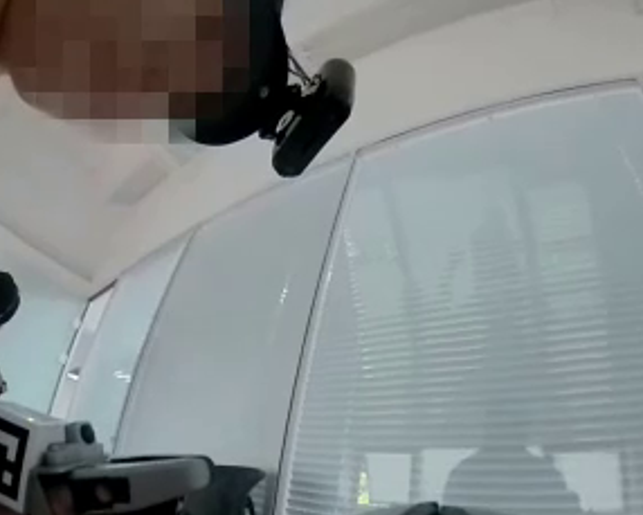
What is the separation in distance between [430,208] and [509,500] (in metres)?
0.804

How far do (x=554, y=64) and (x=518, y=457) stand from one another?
4.704 feet

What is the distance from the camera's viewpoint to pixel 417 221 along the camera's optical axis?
986 millimetres

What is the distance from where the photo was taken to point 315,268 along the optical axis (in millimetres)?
1131

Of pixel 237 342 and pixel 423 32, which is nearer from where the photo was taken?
pixel 237 342

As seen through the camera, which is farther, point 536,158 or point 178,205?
point 178,205

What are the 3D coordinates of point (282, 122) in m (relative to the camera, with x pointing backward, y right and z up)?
(-0.282, -0.034, 0.105)

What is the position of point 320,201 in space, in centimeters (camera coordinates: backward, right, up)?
(-137.2, -0.7, 21.4)

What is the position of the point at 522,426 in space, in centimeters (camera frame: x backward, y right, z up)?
(-48.3, 34.9, -30.0)

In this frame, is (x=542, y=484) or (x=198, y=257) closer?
(x=542, y=484)

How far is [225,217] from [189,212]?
0.580 metres

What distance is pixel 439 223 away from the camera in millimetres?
926

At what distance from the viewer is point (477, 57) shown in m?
1.447

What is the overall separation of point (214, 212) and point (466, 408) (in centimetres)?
175.7

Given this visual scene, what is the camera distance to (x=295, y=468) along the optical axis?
2.470 ft

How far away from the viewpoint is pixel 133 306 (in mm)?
2090

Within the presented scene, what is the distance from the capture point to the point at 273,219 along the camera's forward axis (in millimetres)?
1520

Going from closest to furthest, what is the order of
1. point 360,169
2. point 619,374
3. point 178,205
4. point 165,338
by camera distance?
point 619,374
point 360,169
point 165,338
point 178,205

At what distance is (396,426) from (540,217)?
0.617 m

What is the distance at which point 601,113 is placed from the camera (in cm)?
81.9

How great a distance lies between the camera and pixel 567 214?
0.688 meters

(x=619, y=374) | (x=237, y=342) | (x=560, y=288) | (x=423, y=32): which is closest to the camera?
(x=619, y=374)

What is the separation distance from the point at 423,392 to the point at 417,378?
0.122 ft
